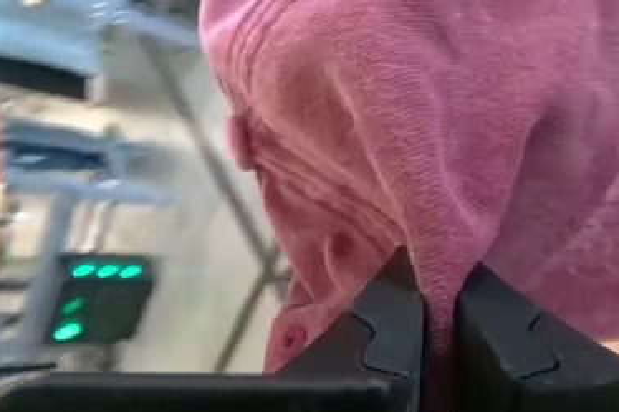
Input: The cloth located at [556, 76] is the target. How far do I shift sideways and vertically to align, in millimeters?
Output: 26 right / 39 up
Input: What's the range from the camera to the cloth located at [556, 76], in millimeters?
Output: 104
